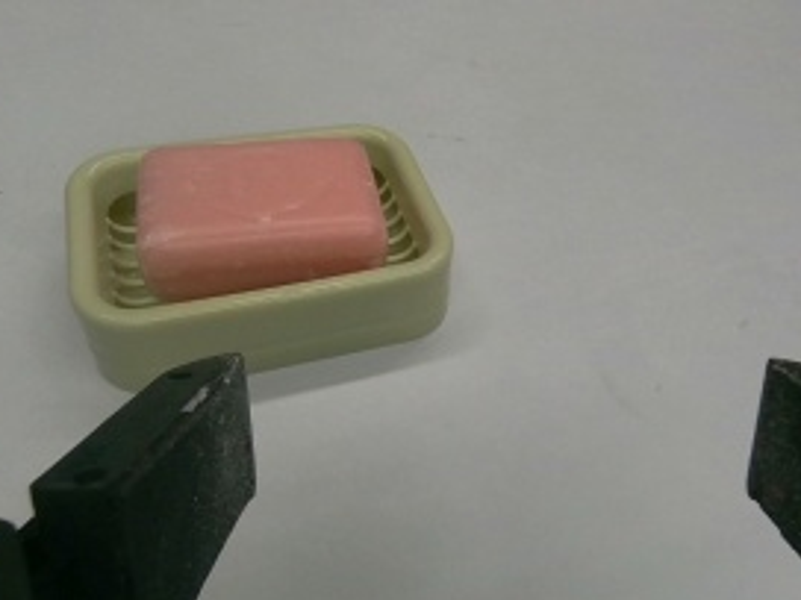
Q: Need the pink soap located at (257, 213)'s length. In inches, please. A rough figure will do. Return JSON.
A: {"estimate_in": 3}
